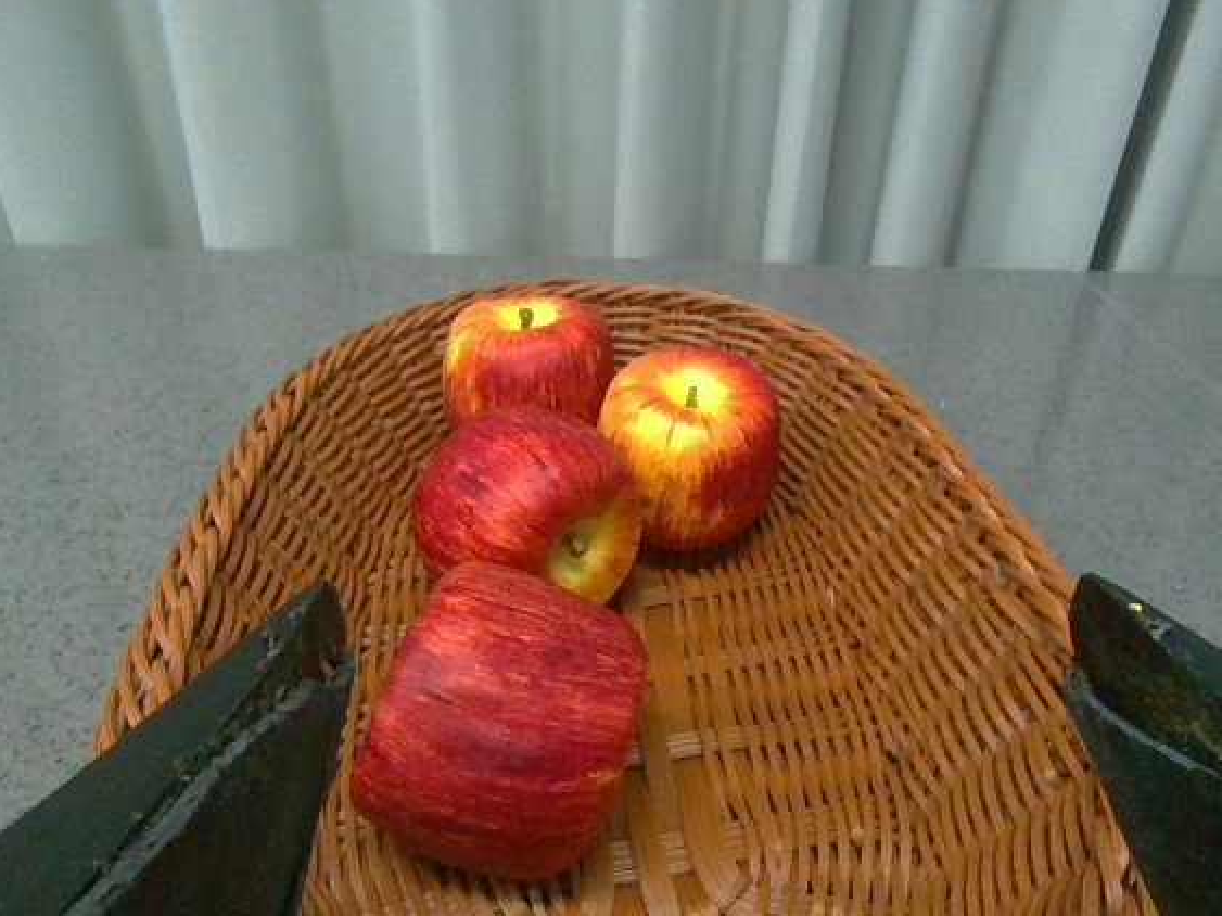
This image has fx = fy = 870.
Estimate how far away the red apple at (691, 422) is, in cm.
31.8
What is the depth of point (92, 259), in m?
0.599
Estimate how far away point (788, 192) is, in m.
0.605
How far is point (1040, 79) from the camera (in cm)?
58.6
